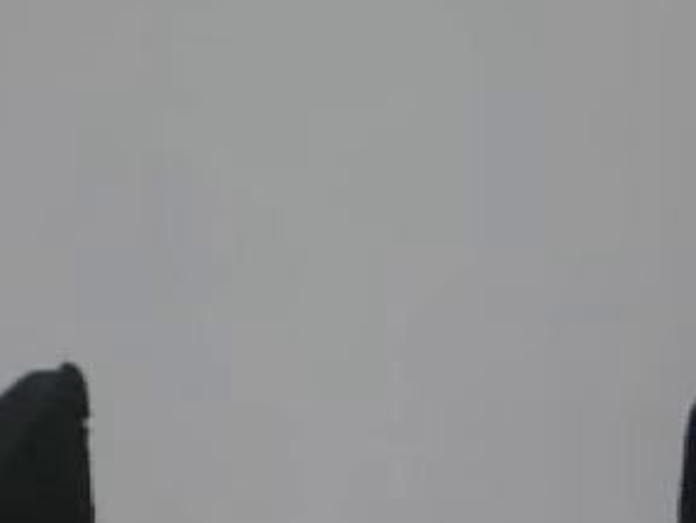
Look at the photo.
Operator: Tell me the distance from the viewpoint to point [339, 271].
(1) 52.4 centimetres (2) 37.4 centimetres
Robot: 1
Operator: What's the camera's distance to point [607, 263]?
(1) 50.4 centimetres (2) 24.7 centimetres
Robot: 1
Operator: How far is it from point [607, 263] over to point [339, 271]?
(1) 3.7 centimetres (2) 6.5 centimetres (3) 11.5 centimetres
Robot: 3
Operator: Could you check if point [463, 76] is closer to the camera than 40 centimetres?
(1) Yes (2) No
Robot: 2
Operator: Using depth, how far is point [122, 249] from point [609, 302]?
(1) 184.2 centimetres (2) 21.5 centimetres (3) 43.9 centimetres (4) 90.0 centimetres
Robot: 2
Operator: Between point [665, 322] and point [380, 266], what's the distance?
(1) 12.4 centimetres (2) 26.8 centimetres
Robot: 1
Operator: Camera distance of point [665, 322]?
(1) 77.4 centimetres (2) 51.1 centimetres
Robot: 2
